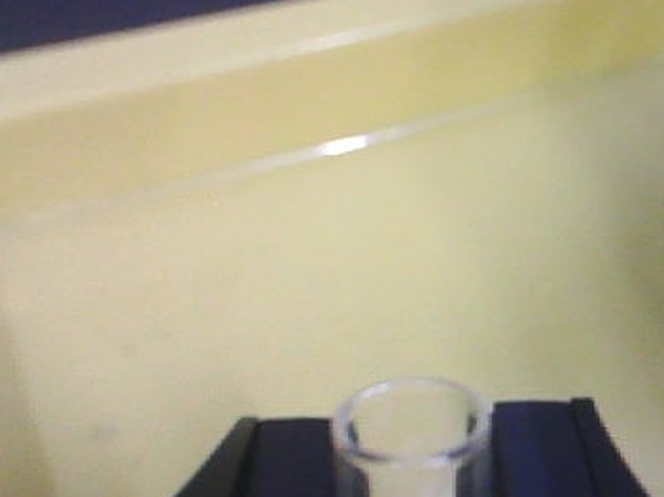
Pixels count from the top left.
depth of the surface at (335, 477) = 10 centimeters
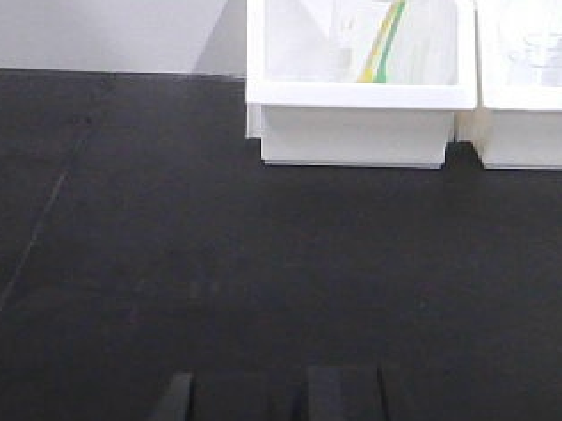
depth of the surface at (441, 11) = 63 centimeters
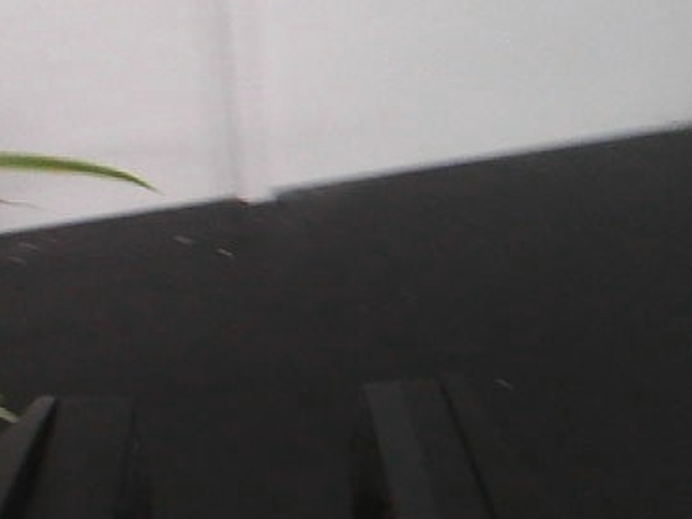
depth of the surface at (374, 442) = 11 centimeters
